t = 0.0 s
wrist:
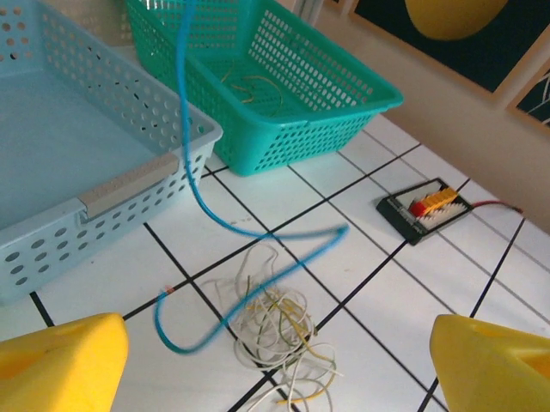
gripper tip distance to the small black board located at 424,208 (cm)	37.8
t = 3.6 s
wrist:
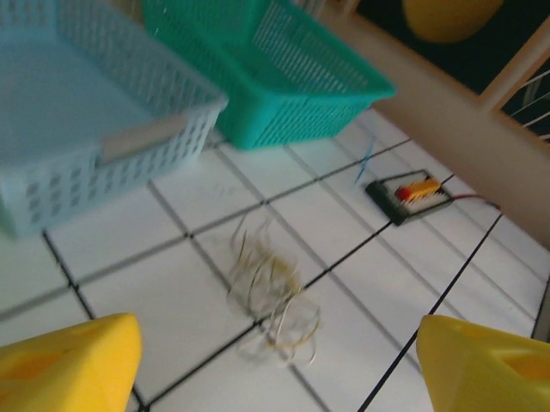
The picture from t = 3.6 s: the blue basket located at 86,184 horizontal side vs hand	left
